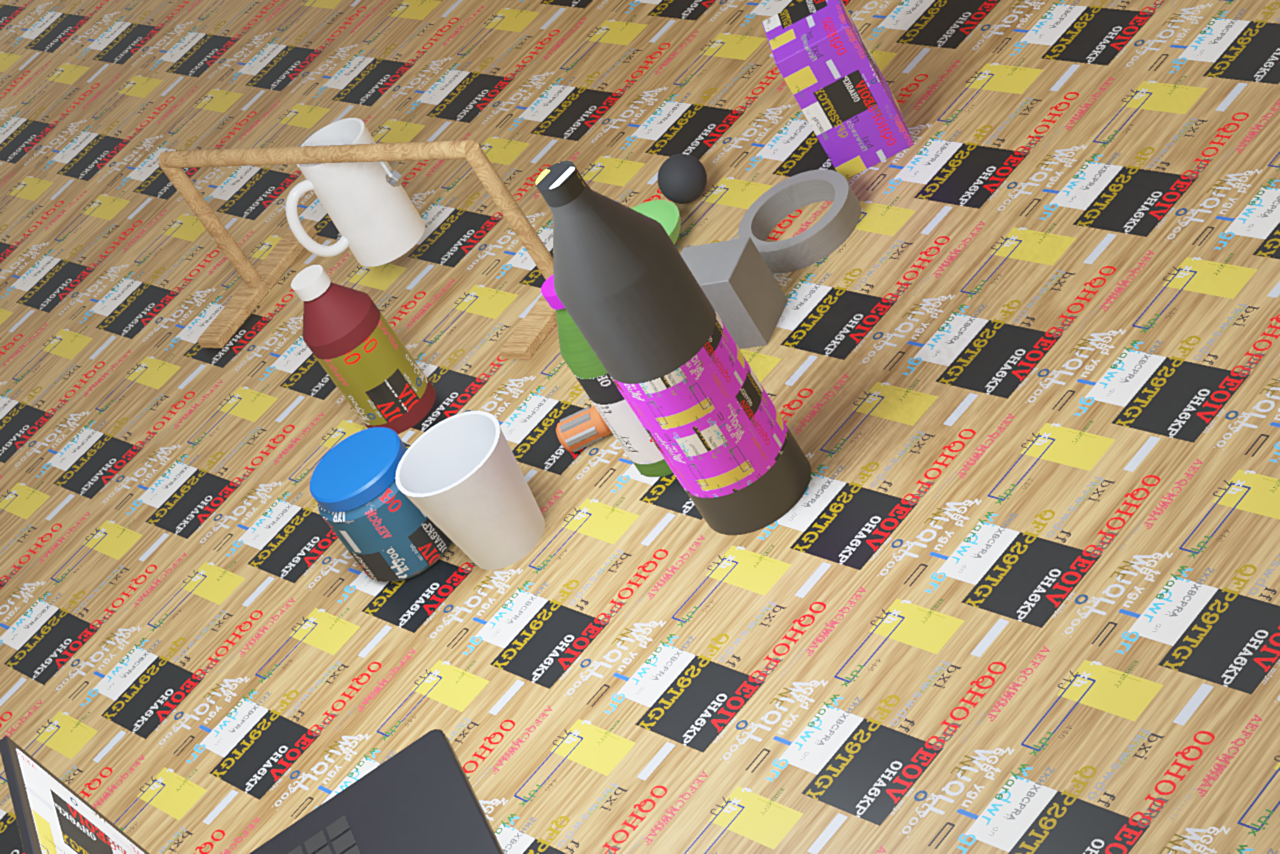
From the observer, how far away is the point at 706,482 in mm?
2073

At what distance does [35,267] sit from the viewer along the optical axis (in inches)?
119.47

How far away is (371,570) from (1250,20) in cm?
81.4

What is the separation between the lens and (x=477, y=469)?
7.067ft

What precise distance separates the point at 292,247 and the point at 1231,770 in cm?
130.8

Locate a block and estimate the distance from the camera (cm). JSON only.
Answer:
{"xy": [738, 288], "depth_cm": 223.9}

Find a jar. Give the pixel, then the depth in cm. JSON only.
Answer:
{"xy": [375, 507], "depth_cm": 222.2}

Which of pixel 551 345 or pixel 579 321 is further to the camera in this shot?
pixel 551 345

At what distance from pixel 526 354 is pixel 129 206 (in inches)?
30.58

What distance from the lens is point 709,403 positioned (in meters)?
2.03

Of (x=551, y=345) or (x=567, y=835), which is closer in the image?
(x=567, y=835)

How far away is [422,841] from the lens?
6.565 feet

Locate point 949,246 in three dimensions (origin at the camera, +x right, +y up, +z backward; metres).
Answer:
(0.240, 0.140, -2.244)

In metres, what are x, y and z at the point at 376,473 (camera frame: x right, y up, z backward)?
(-0.202, -0.036, -2.220)

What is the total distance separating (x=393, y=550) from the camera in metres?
2.25

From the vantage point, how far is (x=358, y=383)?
2.40 m

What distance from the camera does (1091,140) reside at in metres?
2.26

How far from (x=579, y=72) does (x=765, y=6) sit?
0.655ft

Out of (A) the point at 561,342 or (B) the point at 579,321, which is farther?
(A) the point at 561,342
